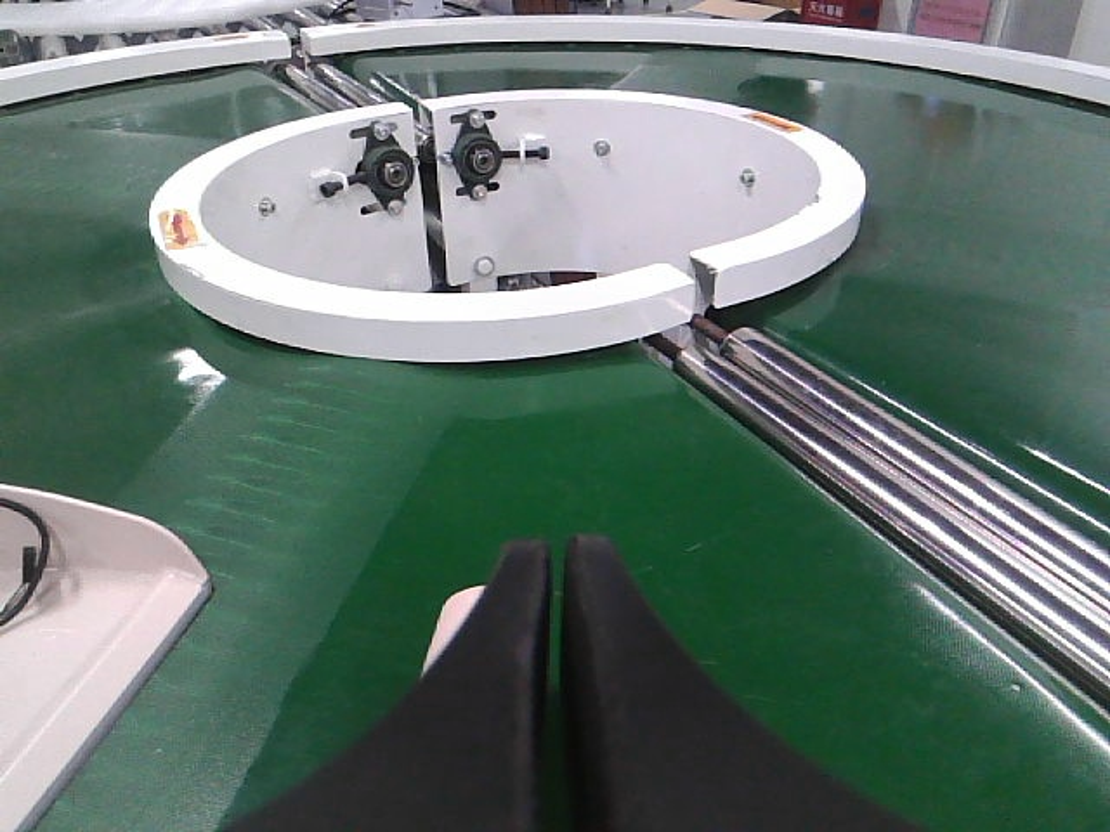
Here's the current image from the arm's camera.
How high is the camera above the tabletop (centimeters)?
about 30 cm
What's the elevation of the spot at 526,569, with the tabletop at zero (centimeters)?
about 22 cm
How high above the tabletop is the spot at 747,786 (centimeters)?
about 23 cm
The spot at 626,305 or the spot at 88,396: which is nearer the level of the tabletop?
the spot at 88,396
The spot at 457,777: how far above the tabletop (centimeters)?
about 23 cm
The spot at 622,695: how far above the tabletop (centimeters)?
about 23 cm
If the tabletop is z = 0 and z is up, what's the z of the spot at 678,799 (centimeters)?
about 23 cm
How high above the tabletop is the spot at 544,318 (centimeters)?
about 4 cm
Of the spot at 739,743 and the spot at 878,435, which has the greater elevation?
the spot at 739,743
